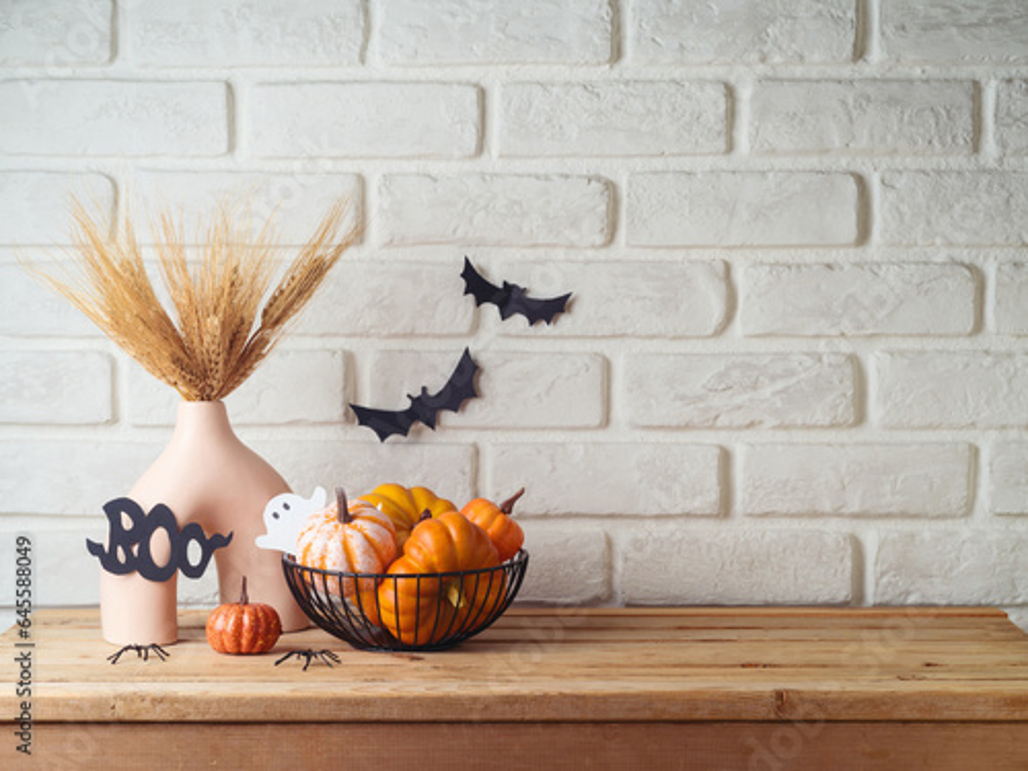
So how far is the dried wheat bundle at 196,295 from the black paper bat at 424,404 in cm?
30 cm
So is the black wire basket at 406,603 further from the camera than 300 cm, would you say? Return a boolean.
false
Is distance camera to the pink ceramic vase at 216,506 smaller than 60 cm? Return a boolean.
false
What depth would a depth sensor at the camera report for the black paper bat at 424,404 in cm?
162 cm
